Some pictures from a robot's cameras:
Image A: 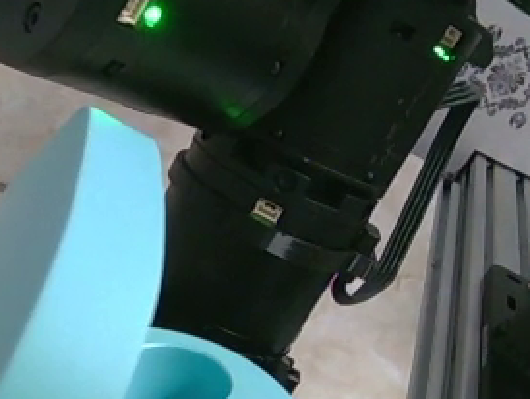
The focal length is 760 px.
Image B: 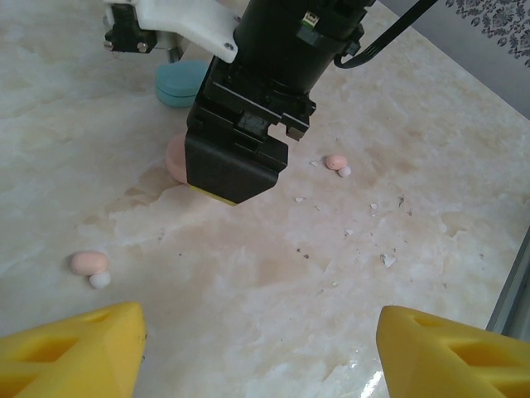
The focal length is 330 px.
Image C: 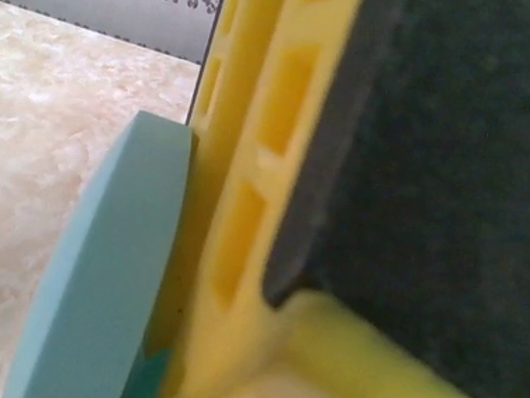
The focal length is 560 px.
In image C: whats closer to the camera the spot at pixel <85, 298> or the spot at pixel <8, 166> spot at pixel <85, 298>
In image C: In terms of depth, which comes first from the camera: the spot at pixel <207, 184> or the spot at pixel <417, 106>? spot at pixel <417, 106>
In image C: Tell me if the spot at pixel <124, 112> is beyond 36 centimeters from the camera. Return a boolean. True
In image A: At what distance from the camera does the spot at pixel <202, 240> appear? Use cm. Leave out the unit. 21.3
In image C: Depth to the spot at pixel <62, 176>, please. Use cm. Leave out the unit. 44.0
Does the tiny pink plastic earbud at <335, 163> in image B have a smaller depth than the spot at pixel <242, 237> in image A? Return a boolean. False
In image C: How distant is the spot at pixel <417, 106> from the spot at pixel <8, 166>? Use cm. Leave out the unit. 45.8
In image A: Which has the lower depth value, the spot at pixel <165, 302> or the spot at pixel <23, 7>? spot at pixel <23, 7>
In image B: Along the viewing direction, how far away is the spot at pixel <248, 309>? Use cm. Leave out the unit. 23.3
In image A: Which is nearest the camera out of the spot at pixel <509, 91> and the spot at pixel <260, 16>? spot at pixel <260, 16>
